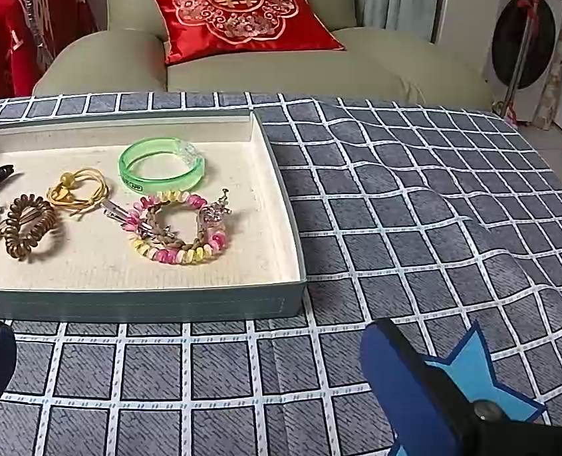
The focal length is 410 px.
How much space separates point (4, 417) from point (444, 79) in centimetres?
92.6

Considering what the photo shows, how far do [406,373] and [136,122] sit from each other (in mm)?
347

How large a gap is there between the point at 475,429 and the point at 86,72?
0.769 m

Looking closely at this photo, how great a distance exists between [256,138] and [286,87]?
38.3 cm

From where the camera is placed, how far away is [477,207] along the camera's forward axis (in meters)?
0.372

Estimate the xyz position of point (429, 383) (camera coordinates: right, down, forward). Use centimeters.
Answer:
(3.3, 3.3, 8.0)

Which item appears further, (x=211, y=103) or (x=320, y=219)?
(x=211, y=103)

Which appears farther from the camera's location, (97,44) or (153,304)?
(97,44)

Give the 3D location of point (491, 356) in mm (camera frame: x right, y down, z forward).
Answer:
(151, 88, 250)

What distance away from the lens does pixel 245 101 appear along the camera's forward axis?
0.470 m

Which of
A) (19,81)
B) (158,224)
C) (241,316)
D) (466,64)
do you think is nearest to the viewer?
(241,316)

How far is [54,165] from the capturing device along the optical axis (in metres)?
0.335

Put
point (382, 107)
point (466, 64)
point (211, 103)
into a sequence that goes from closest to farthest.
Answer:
point (211, 103), point (382, 107), point (466, 64)

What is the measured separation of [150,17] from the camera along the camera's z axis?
97.8cm

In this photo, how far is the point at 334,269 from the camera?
0.957 ft

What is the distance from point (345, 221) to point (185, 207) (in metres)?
0.129

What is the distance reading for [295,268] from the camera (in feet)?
0.834

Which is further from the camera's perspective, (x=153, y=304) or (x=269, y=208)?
(x=269, y=208)

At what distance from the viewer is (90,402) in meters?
0.193

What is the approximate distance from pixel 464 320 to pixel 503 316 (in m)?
0.040

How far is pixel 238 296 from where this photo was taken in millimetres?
230

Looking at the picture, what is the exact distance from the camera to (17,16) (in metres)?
0.671

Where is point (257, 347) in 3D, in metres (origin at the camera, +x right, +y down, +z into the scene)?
(-0.012, 0.071, 0.237)
